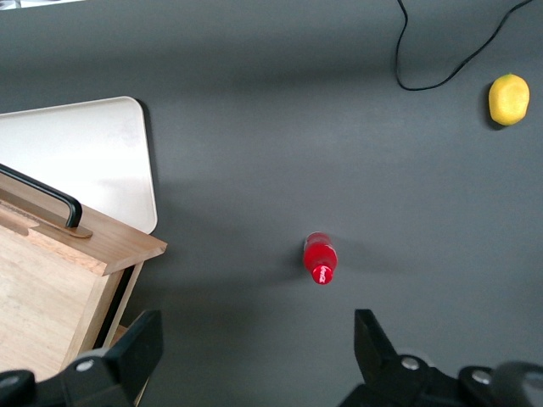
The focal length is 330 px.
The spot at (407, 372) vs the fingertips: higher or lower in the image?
lower
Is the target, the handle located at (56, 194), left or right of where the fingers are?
left
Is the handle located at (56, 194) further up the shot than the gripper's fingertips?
yes
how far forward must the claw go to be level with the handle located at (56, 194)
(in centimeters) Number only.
22.3
